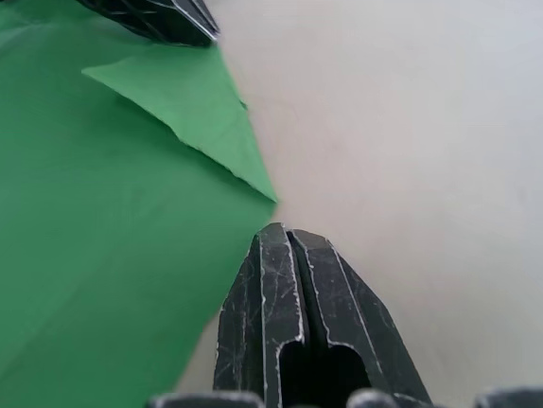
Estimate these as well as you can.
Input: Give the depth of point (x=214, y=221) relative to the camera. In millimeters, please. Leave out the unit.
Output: 106
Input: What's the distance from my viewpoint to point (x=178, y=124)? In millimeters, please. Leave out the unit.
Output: 117
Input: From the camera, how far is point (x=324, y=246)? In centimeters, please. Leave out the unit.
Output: 8
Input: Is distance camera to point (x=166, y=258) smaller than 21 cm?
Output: Yes
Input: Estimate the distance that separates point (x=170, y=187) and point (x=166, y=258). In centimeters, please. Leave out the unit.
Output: 2
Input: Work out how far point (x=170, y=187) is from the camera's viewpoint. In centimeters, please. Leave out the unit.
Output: 11
